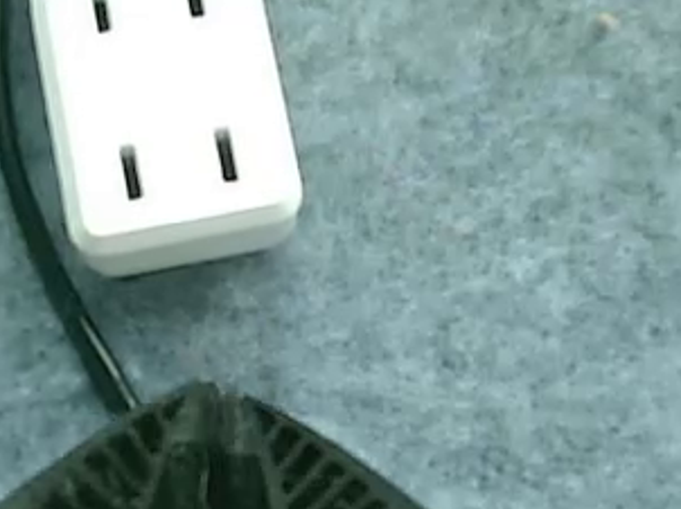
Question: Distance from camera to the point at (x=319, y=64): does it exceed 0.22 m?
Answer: No.

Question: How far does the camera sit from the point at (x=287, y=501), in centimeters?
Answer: 10.2 cm.

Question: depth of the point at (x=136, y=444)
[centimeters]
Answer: 11.1 cm.

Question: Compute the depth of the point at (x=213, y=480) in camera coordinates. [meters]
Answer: 0.116 m.

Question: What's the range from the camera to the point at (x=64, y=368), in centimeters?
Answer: 13.8 cm.

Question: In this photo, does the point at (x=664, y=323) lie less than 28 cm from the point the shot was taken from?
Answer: Yes.

